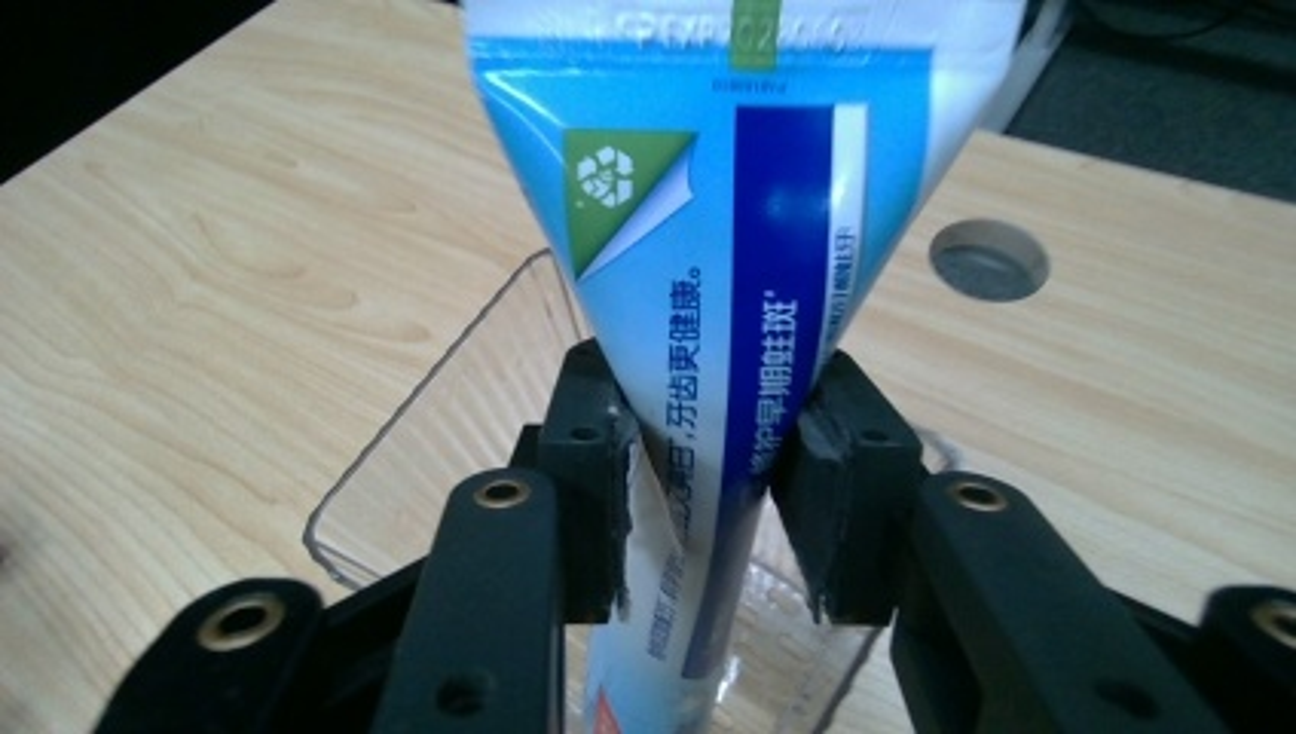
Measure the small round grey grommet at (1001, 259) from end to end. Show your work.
Physical span ≈ 5.0 cm
Opposite edges: (930, 259), (1049, 259)
Span in pixels = 1049 − 930 = 119 px
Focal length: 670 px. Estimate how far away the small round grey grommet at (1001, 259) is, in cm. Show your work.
Depth = focal length × physical span ÷ span in pixels = 670 × 5.0 ÷ 119 = 28.2 cm
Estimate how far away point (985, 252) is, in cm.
30.3
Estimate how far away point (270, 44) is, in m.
0.48
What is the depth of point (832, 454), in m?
0.08
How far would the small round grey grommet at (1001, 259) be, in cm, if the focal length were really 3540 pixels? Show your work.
Depth = focal length × physical span ÷ span in pixels = 3540 × 5.0 ÷ 119 = 148.7 cm
